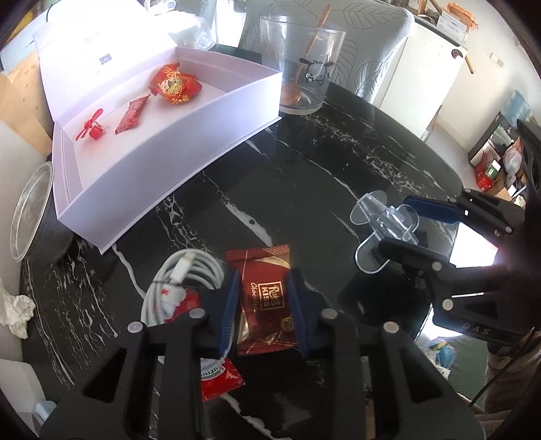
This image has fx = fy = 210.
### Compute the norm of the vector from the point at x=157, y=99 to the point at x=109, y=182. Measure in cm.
Looks like 19.6 cm.

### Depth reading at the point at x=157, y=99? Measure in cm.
It's roughly 23.1 cm from the lens.

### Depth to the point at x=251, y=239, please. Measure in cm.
The camera is 14.8 cm from the point at x=251, y=239.

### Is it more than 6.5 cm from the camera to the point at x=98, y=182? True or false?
true

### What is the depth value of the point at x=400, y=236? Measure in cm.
12.4 cm, roughly.

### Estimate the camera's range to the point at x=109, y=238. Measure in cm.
The camera is 13.4 cm from the point at x=109, y=238.

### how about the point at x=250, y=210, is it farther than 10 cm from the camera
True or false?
true

